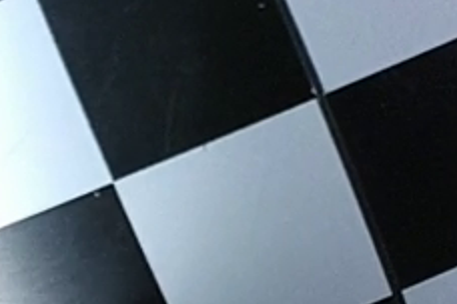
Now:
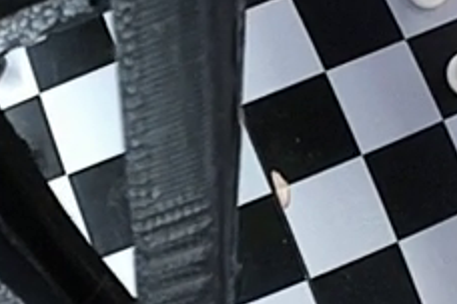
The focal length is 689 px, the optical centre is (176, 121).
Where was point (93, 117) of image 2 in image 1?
out of view
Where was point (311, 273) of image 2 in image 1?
[326, 80]
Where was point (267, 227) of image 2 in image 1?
out of view
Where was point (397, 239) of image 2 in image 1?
out of view
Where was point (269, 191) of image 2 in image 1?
out of view
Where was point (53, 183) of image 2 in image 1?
out of view
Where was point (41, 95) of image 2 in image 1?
out of view
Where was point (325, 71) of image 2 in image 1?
out of view
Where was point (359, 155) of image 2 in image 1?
out of view
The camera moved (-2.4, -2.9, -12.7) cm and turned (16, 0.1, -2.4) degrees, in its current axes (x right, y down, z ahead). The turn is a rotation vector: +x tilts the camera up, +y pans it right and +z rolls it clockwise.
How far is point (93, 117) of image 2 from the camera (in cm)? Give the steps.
Same point in image 1: out of view, so can't triangulate
Depth by eye ≈ 24.0 cm
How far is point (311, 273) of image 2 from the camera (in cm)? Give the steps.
Same point in image 1: (326, 80)
Lens distortion: too large to triangulate
Depth by eye ≈ 22.0 cm
